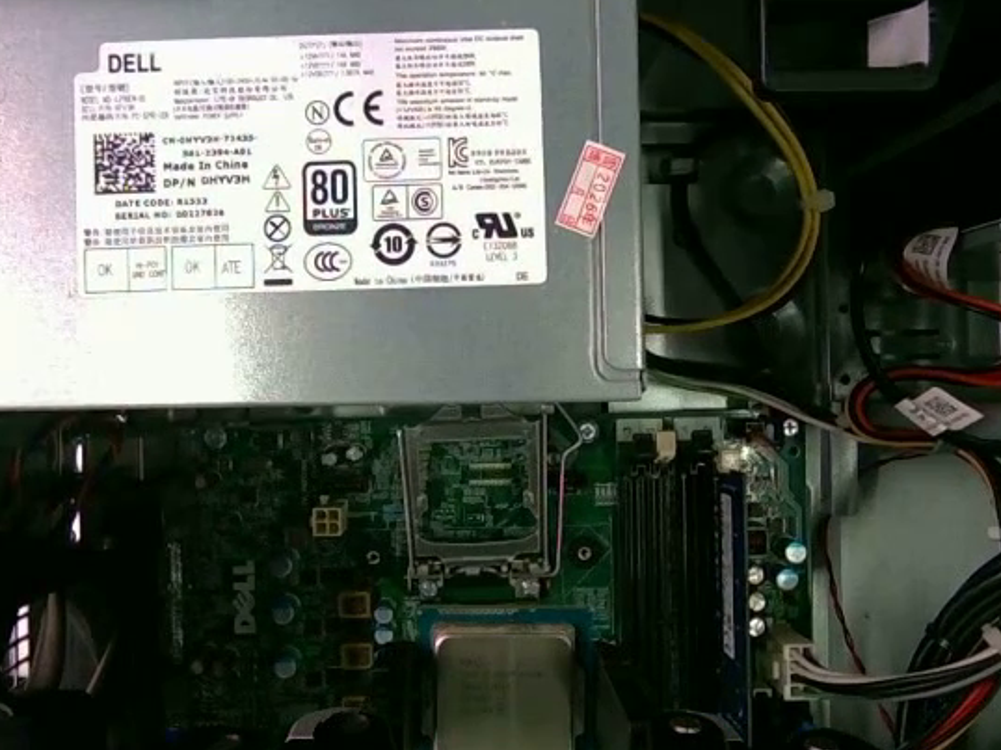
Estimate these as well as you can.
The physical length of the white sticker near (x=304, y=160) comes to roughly 0.077 m.
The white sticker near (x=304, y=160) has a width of 0.042 m.
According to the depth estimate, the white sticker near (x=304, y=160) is 0.121 m from the camera.
